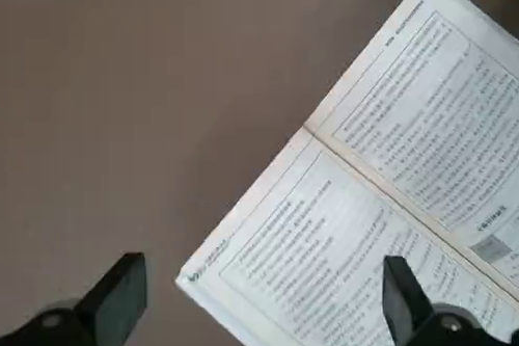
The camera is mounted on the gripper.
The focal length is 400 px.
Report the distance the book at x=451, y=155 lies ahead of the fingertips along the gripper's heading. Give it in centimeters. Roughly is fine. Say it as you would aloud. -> sixteen centimetres
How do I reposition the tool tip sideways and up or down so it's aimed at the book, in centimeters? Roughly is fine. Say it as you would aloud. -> right by thirteen centimetres, then up by one centimetre
